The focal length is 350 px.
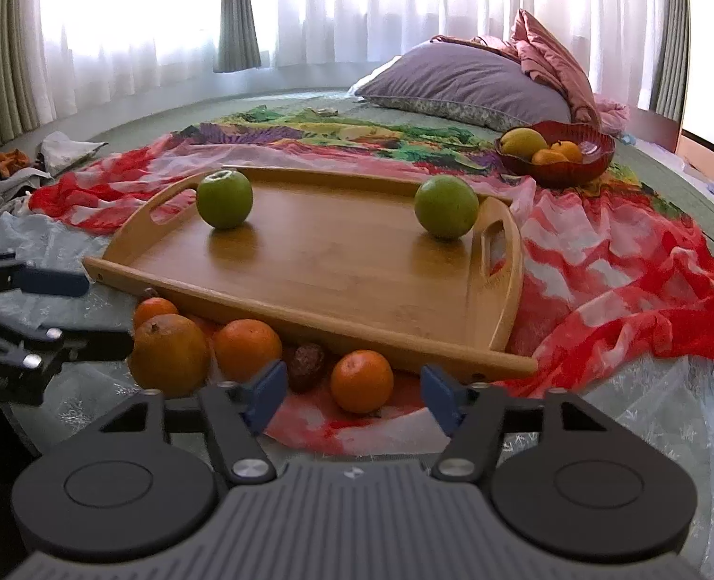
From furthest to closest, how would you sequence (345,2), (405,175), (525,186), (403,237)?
1. (345,2)
2. (405,175)
3. (525,186)
4. (403,237)

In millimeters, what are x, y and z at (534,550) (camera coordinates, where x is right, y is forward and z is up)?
(25, 35, -37)

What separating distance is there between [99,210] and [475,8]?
5.388 feet

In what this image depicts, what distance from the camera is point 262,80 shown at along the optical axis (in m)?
1.665

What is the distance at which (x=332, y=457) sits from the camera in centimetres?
15.7

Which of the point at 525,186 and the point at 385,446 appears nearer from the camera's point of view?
the point at 385,446

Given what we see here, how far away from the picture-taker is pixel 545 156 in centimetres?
46.9

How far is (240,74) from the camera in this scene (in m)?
1.656

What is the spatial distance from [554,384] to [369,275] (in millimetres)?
155

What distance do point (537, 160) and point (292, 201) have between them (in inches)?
15.10

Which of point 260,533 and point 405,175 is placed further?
point 405,175

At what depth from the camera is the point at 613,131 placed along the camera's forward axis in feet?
3.184

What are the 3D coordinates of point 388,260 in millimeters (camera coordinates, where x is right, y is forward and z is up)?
(26, 286, 24)

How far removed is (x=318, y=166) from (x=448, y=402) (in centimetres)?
46.3

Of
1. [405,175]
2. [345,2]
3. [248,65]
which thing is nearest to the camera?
[405,175]

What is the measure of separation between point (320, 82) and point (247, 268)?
5.576ft

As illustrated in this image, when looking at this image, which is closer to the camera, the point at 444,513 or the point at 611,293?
the point at 444,513

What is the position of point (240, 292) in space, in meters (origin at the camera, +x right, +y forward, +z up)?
(-0.087, 0.255, -0.002)

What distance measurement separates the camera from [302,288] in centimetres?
25.8

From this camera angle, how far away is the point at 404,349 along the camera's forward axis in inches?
7.43

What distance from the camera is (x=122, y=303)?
247mm

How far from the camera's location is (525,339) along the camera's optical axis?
0.705 ft

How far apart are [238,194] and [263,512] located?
304 millimetres
